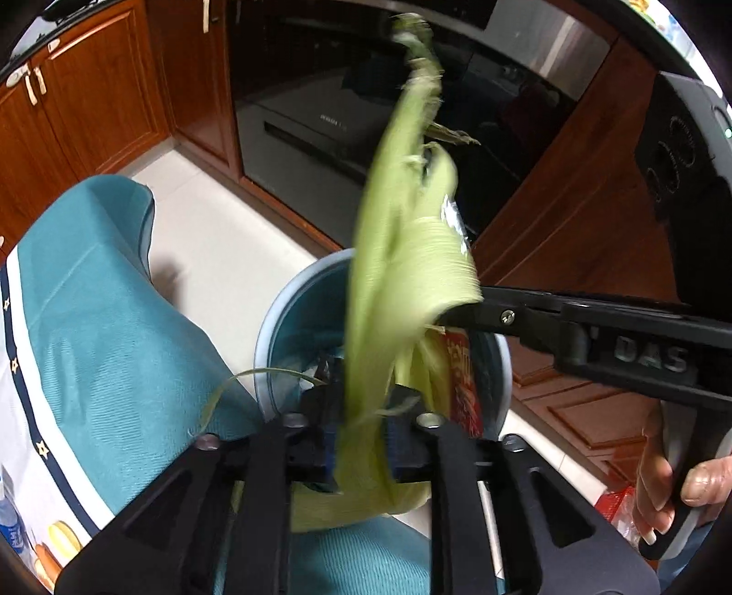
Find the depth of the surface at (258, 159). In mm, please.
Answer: It's 607 mm away.
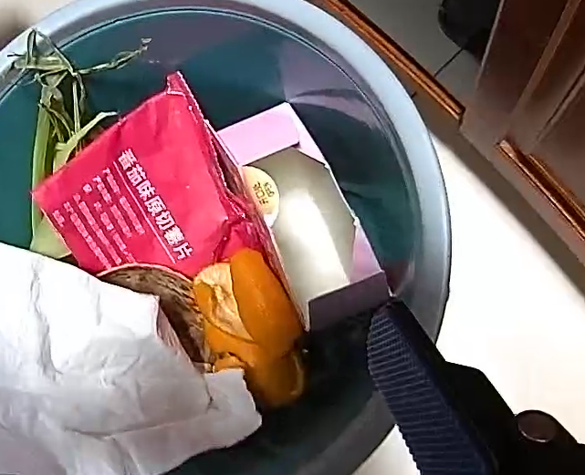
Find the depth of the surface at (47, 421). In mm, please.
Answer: It's 231 mm away.
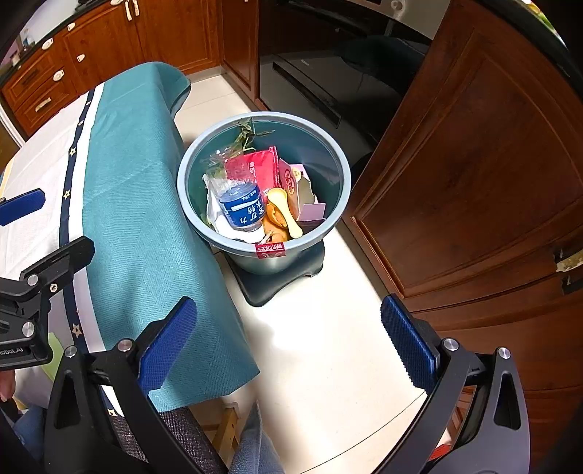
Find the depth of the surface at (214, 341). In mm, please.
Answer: It's 156 mm away.
